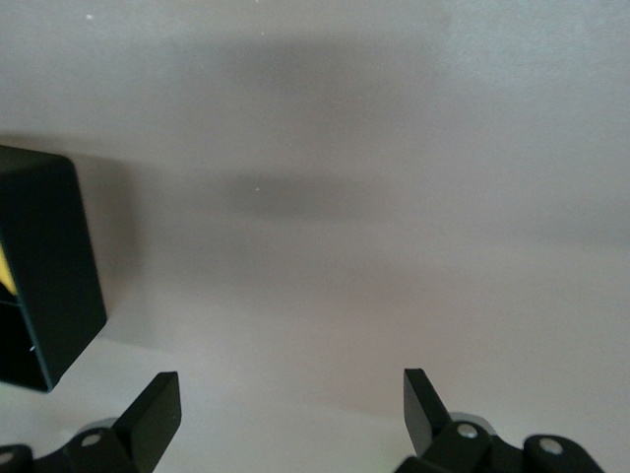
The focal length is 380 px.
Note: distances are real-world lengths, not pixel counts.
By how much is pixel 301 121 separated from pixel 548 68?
7.44 inches

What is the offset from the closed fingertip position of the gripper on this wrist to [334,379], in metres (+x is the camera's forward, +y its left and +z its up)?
(0.291, -0.031, -0.110)

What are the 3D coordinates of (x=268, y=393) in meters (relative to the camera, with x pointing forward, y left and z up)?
(0.491, 0.064, -0.201)

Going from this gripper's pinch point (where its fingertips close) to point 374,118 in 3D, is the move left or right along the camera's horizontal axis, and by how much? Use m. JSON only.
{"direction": "right", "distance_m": 0.058}

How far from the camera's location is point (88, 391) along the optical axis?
0.58 m

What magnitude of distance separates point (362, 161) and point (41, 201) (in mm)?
300

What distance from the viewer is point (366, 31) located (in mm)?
285

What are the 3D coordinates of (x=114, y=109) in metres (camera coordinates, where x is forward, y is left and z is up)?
(0.358, 0.192, 0.121)

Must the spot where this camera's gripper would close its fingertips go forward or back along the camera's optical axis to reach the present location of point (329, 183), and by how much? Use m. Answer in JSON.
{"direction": "forward", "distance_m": 0.181}

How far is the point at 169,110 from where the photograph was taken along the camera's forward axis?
1.136 feet

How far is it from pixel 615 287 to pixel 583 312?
35mm

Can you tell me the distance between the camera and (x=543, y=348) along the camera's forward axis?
0.37m

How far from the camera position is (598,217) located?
0.31 m

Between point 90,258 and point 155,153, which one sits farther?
point 90,258

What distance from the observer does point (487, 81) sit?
28.2cm

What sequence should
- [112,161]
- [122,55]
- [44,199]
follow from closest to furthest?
[122,55] → [44,199] → [112,161]

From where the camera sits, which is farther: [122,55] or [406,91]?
[122,55]

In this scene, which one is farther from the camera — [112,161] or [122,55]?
[112,161]

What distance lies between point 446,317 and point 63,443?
70.1 centimetres

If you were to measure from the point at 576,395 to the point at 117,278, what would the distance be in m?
0.53

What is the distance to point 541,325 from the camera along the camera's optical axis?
363mm

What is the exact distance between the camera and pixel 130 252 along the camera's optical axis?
17.04 inches

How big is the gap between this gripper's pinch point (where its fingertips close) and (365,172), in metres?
0.21

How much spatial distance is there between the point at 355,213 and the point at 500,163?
127 mm

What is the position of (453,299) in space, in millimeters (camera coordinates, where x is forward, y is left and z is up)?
(371, -132, -59)

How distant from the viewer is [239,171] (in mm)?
359

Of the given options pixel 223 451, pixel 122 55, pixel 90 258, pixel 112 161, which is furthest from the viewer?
pixel 223 451
